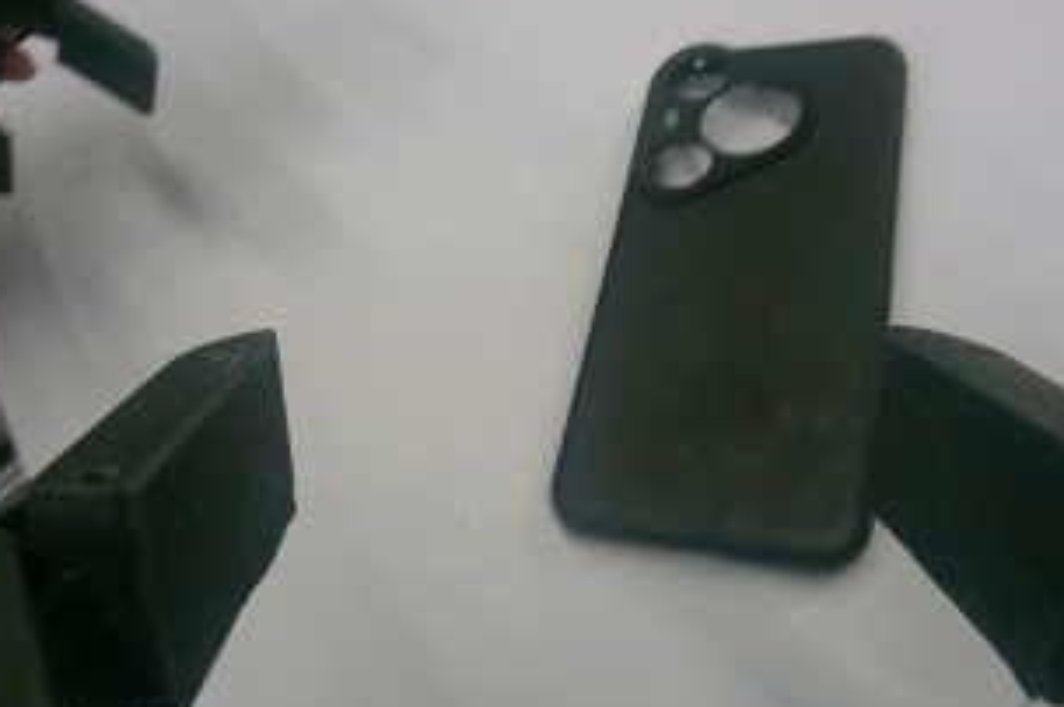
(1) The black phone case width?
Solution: 75 mm
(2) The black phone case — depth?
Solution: 195 mm
